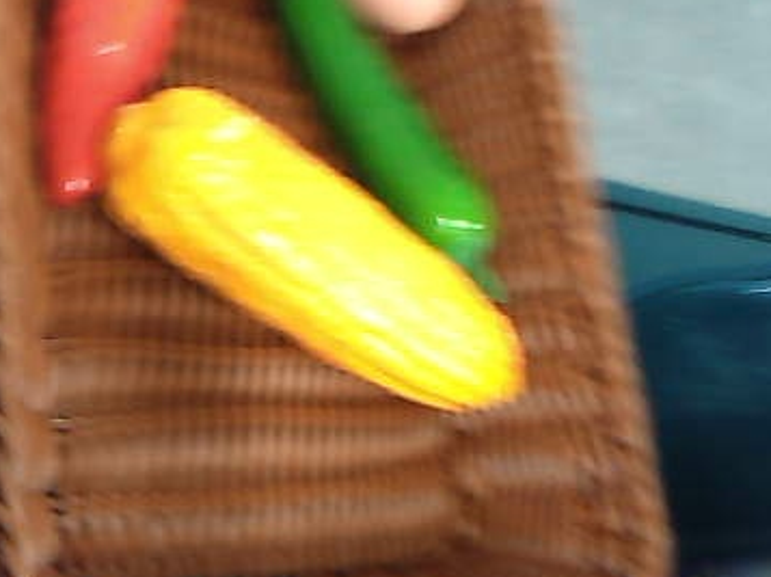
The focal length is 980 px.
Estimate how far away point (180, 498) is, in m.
0.271
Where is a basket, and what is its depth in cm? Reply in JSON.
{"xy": [7, 390], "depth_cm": 20.4}
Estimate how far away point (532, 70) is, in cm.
33.9
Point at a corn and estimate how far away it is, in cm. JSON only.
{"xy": [314, 249], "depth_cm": 26.4}
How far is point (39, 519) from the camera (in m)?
0.205
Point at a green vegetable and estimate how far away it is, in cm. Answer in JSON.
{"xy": [374, 87], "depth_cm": 32.2}
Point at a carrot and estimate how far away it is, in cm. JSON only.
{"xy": [126, 1], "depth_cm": 26.6}
